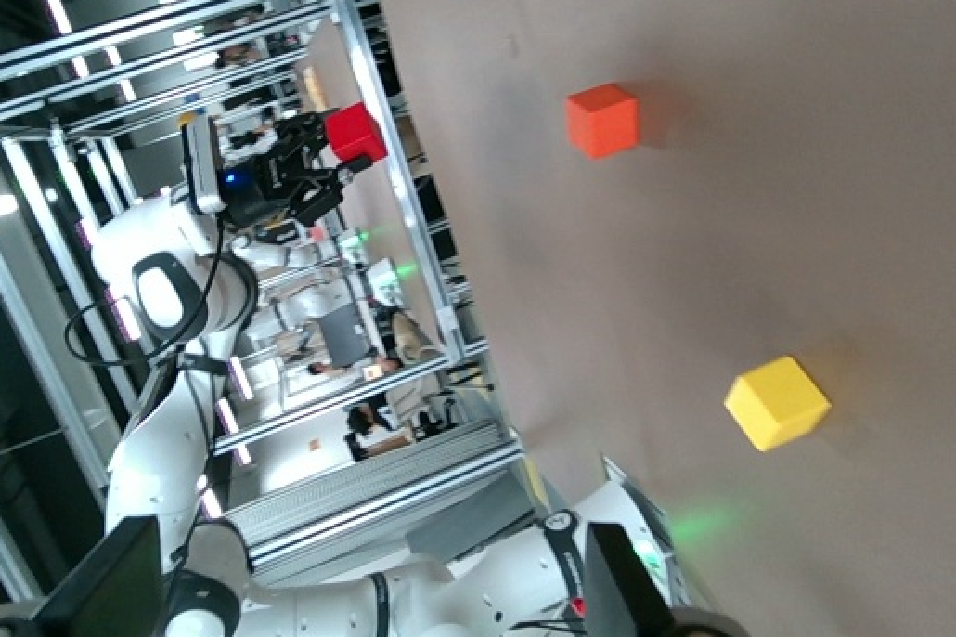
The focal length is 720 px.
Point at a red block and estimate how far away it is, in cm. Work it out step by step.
Location: (604, 114)
Endpoints: (602, 86), (602, 156)
Span in pixels = 156 - 86 = 70 px
Physical span: about 6.8 cm
Depth = focal length * physical span / span in pixels = 720 * 6.8 / 70 = 69.9 cm
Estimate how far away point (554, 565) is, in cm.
101.1
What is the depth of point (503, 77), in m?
0.98
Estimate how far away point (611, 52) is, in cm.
68.3
